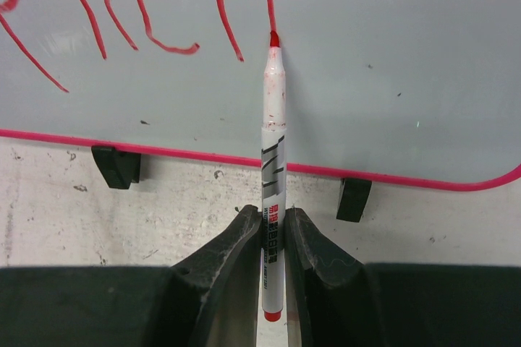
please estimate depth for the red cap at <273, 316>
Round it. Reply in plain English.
The z-distance from the camera to the red cap at <273, 316> is 14 centimetres.
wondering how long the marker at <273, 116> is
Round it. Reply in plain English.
Judging from the image, the marker at <273, 116> is about 12 centimetres long.
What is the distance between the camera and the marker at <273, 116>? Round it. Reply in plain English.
The z-distance from the camera to the marker at <273, 116> is 12 centimetres.
